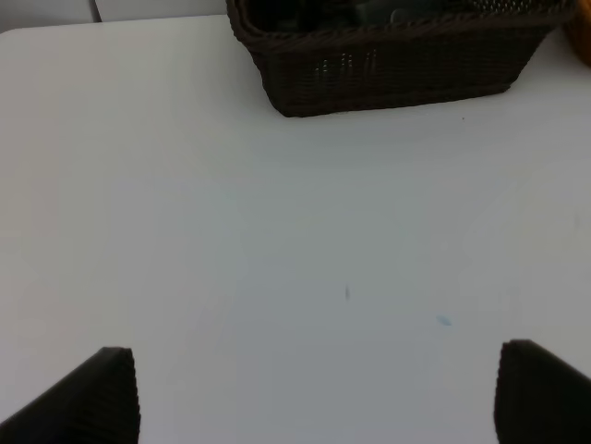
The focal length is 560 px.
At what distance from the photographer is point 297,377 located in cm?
38.2

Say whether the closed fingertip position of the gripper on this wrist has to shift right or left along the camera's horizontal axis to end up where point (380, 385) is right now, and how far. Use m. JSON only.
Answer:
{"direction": "right", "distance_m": 0.051}

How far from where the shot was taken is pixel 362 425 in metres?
0.362

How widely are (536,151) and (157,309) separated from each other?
354 mm

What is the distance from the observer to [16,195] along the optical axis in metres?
0.479

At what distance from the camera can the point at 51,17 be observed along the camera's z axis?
0.636 meters

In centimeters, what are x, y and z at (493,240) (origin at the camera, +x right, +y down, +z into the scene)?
(15.4, 1.1, 44.9)

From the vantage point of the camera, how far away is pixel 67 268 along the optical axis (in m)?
0.435

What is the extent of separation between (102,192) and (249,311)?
174 millimetres

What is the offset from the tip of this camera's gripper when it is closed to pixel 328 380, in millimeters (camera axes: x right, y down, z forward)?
(15, 75, 256)

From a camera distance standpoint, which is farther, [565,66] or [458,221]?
[565,66]

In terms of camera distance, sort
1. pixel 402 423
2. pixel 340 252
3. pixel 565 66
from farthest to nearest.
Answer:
pixel 565 66 > pixel 340 252 > pixel 402 423

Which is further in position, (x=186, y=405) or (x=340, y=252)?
(x=340, y=252)

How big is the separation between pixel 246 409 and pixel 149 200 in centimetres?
20.0

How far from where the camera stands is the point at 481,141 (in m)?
0.515

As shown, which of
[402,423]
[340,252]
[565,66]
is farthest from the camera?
[565,66]

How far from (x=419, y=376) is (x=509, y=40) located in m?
0.297

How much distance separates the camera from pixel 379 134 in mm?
521

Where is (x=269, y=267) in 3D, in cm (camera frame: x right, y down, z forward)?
(-2.5, 3.3, 43.5)

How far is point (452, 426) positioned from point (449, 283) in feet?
0.351

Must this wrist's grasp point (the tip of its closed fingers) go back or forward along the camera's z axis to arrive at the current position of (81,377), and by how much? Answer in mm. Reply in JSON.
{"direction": "back", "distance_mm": 21}

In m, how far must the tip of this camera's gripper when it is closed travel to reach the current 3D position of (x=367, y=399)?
0.266

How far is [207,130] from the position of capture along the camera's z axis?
52.6cm

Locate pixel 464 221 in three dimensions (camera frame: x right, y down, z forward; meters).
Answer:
(0.134, -0.003, 0.460)

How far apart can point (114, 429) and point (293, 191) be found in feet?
1.243

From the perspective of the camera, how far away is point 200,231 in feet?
1.496
